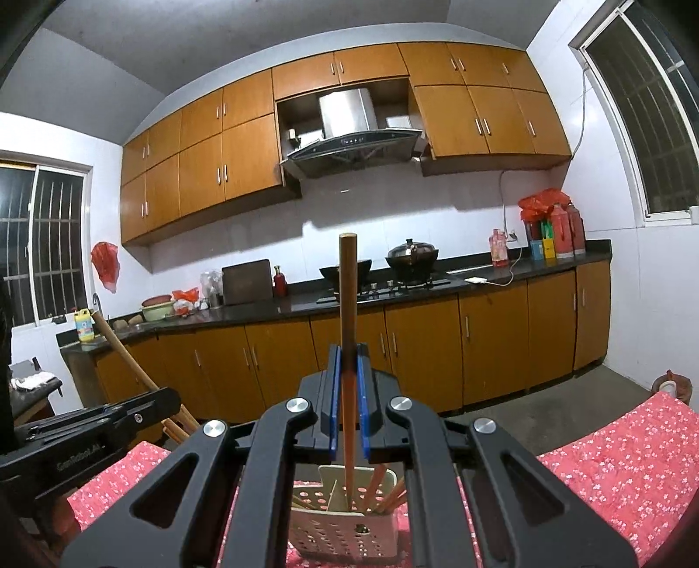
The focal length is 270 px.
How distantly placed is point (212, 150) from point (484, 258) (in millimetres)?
2044

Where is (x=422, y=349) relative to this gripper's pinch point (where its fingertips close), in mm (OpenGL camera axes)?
(370, -293, -1168)

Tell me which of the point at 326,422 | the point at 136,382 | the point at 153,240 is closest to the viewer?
the point at 326,422

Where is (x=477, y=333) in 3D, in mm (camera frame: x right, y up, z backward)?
(657, -255, -1257)

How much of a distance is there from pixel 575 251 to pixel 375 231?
1.434 metres

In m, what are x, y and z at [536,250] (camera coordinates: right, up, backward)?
(1.293, 0.232, -1.523)

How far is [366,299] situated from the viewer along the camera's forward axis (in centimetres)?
133.0

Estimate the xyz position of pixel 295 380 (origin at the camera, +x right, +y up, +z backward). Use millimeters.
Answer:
(-289, -529, -1389)

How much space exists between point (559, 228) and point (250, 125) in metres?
2.131

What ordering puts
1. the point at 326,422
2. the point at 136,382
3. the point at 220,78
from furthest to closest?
the point at 220,78, the point at 136,382, the point at 326,422

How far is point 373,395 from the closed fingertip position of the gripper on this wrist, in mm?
48

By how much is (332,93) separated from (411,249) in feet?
3.795

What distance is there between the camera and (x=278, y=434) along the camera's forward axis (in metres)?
0.062

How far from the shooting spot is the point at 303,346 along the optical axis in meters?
1.362

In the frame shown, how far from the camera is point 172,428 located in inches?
5.89

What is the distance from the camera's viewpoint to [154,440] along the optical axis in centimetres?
117.3

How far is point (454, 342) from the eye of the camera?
1276 mm

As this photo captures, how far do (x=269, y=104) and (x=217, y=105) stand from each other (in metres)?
0.452

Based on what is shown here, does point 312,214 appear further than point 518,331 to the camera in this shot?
Yes

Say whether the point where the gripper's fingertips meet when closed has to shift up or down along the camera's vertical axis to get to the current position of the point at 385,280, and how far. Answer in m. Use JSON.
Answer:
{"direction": "up", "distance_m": 0.061}

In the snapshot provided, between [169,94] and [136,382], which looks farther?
[169,94]

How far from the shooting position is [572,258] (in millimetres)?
1234

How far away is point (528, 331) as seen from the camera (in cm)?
122.0

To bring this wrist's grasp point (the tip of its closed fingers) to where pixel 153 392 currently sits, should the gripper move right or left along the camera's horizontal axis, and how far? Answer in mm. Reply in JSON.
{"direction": "left", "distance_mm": 122}

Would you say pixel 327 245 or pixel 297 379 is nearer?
pixel 297 379

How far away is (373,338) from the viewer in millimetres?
1319

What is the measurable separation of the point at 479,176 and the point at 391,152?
70.2 cm
